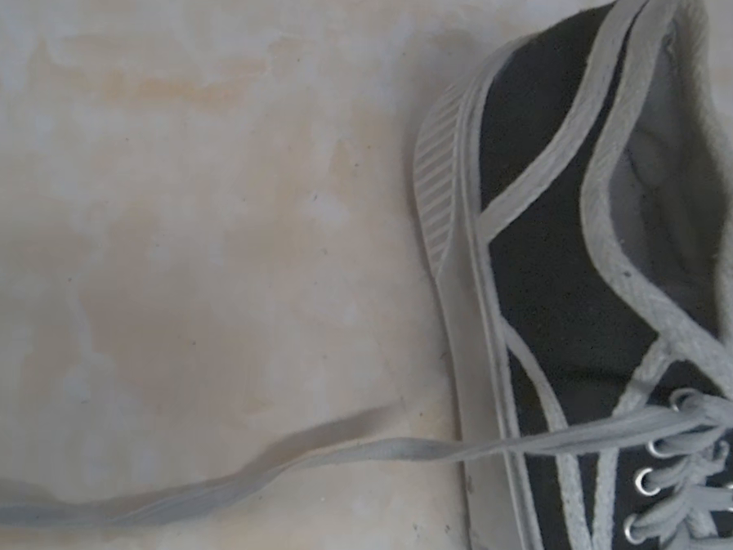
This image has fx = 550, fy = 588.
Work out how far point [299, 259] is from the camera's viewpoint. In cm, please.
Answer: about 19.3 centimetres
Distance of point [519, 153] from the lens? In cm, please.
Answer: about 17.0 centimetres
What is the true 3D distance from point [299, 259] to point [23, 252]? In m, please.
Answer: about 0.090 metres
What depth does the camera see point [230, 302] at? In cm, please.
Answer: about 18.2 centimetres
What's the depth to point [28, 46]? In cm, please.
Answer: about 17.6 centimetres
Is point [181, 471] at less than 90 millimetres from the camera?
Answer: no
